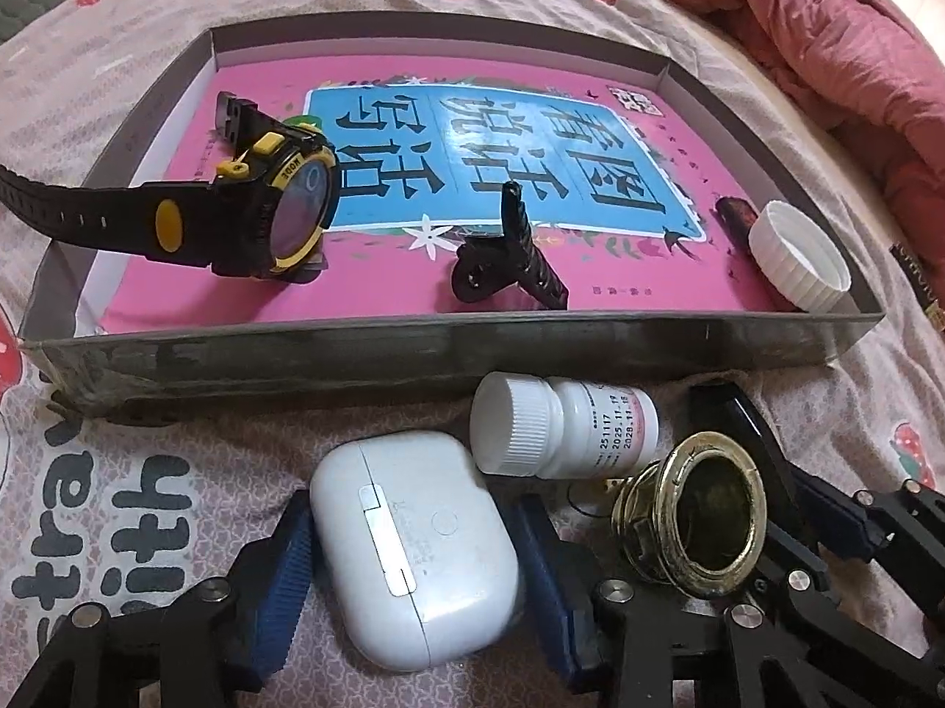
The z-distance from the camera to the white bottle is ten centimetres.
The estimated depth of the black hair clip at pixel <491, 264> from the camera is twelve centimetres.
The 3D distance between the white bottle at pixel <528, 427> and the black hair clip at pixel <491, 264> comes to five centimetres.
